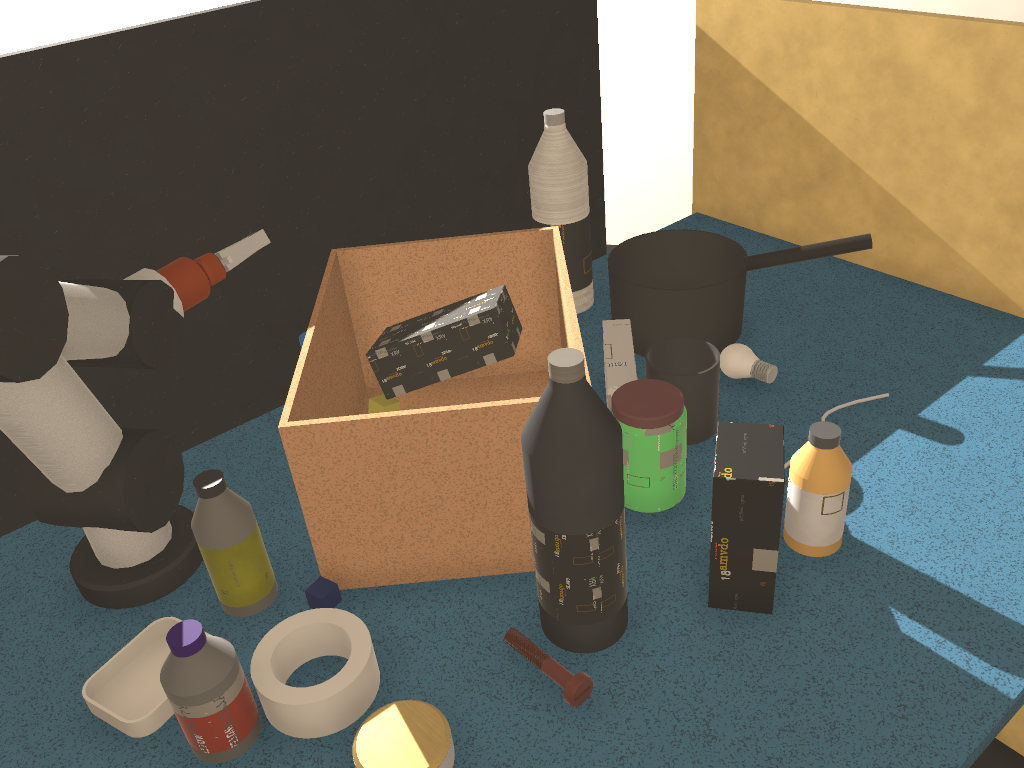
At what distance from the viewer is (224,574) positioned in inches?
36.26

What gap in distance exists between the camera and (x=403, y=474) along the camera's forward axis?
0.892m

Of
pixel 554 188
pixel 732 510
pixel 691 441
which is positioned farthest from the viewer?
pixel 554 188

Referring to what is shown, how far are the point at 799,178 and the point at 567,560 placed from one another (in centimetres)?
96.0

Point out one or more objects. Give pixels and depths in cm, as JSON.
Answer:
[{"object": "bottle", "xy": [576, 510], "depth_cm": 77.4}]

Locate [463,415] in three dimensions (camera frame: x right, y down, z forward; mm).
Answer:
(-46, 30, 856)

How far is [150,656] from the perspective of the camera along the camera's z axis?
36.14 inches

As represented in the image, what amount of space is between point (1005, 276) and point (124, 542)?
1.216 metres

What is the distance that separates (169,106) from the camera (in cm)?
130.2

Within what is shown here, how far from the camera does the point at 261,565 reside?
94.1 centimetres

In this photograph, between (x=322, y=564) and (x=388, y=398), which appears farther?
(x=388, y=398)

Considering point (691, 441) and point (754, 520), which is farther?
point (691, 441)

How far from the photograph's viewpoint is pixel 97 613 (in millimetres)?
980

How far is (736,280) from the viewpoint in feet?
4.109

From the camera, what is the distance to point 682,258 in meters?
1.411

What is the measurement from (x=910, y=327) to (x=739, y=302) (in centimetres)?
25.7

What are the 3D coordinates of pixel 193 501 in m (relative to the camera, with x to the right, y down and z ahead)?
(-0.397, 0.147, 1.126)

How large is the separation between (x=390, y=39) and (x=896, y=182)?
833mm
